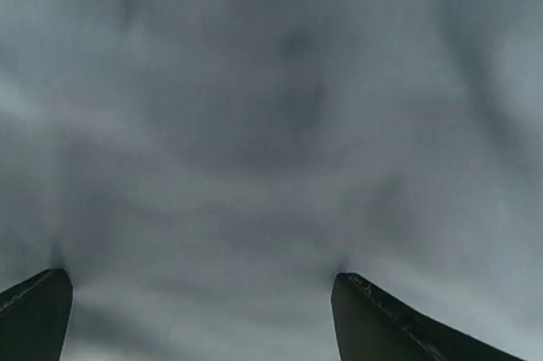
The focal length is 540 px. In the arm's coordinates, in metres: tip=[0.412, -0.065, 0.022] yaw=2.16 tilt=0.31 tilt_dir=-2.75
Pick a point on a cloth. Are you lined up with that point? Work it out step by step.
Cloth: at (199, 159)
Spot straight below the gripper: (200, 277)
Offset right in the image ≈ 0.000 m
Offset up in the image ≈ 0.038 m
Image right, in the arm's axes = (cos(yaw), sin(yaw)) = (cos(2.16), sin(2.16)) = (-0.556, 0.831)
Image up, in the arm's axes = (-sin(yaw), cos(yaw)) = (-0.831, -0.556)
Move = offset right × image right + offset up × image up = 0.000 × (-0.556, 0.831) + 0.038 × (-0.831, -0.556) = (-0.032, -0.021) m
Goal = tip + move = (0.412, -0.065) + (-0.032, -0.021) = (0.380, -0.086) m
Length of the move = √((-0.032)² + (-0.021)²) = 0.038 m
Lined up (within 0.02 m)? 0.038 ≥ 0.02, so no
